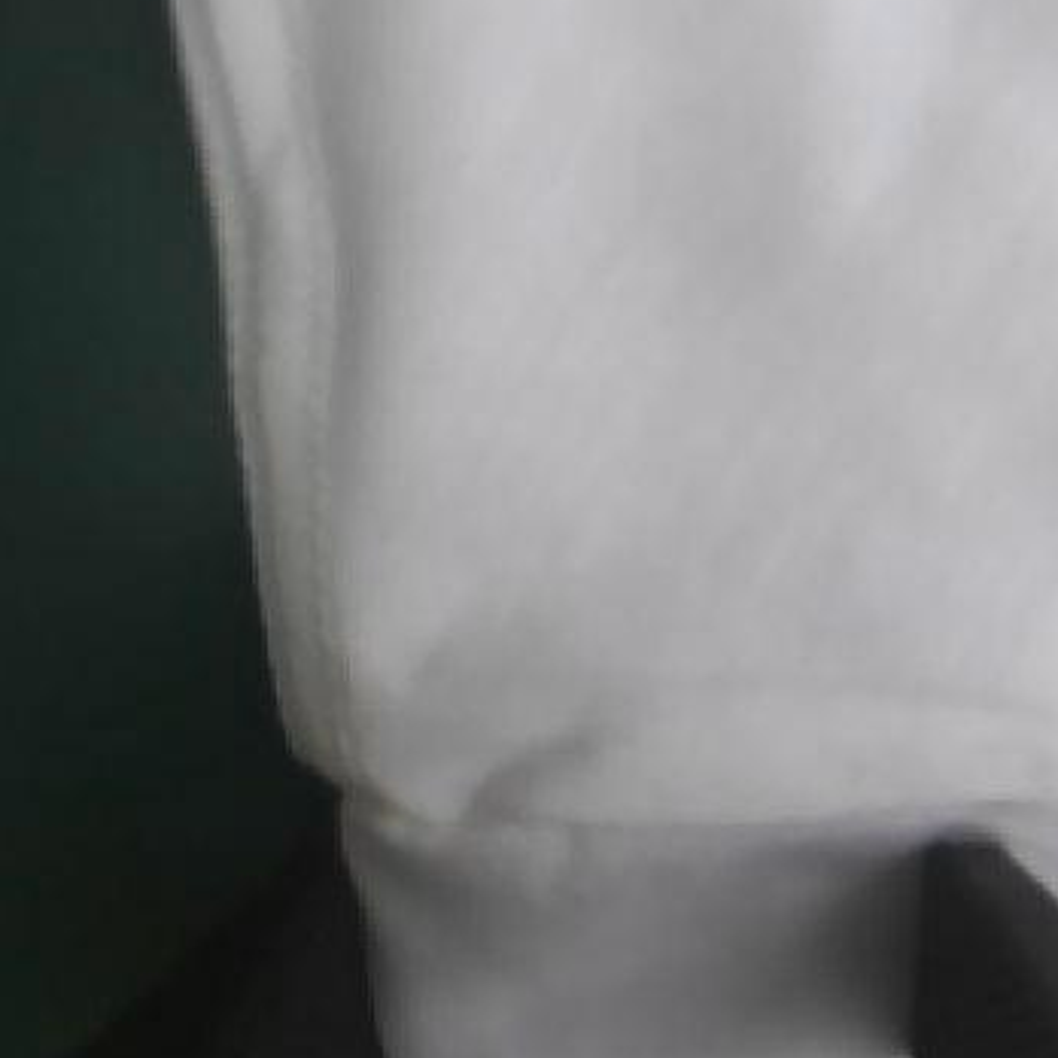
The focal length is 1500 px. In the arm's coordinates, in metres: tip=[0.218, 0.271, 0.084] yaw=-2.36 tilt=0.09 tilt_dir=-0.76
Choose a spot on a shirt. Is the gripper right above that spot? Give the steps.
Shirt: at (928, 357)
Going straight down, the gripper lands at: (637, 956)
Error right in the picture ~ 0.018 m
Error up in the picture ~ 0.050 m
Picture right, in the arm's axes = (cos(yaw), sin(yaw)) = (cos(-2.36), sin(-2.36)) = (-0.710, -0.704)
Picture up, in the arm's axes = (-sin(yaw), cos(yaw)) = (0.704, -0.710)
Move = error right * picture right + error up * picture up = 0.018 * (-0.710, -0.704) + 0.050 * (0.704, -0.710) = (0.022, -0.048) m
Goal = tip + move = (0.218, 0.271) + (0.022, -0.048) = (0.240, 0.223) m
Length of the move = sqrt(0.022**2 + (-0.048)**2) = 0.053 m
Lined up (within 0.02 m)? 0.053 >= 0.02, so no
